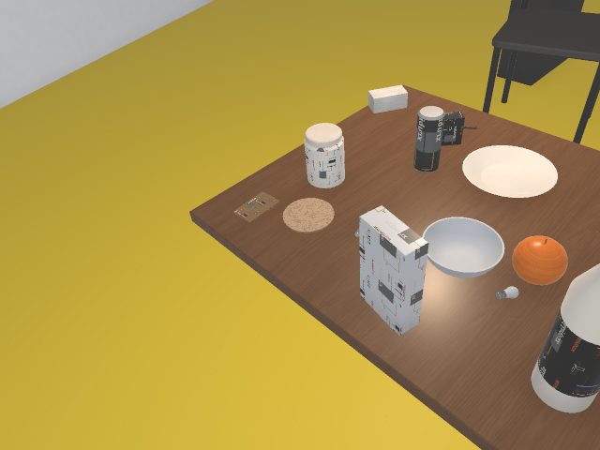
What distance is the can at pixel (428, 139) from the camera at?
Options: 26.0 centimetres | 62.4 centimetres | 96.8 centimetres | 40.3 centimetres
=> 96.8 centimetres
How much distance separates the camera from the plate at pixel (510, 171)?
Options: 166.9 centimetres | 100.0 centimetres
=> 100.0 centimetres
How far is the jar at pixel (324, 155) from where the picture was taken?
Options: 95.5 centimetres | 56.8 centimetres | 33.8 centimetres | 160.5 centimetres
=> 95.5 centimetres
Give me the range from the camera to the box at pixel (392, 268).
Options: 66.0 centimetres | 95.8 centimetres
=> 66.0 centimetres
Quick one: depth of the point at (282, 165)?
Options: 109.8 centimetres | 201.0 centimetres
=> 109.8 centimetres
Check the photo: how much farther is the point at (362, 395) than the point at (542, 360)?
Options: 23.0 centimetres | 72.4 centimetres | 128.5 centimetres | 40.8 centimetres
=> 72.4 centimetres
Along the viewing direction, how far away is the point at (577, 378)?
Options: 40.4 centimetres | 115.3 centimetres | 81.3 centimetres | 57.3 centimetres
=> 57.3 centimetres
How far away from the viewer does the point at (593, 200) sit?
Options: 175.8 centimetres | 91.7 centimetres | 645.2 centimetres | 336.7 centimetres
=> 91.7 centimetres
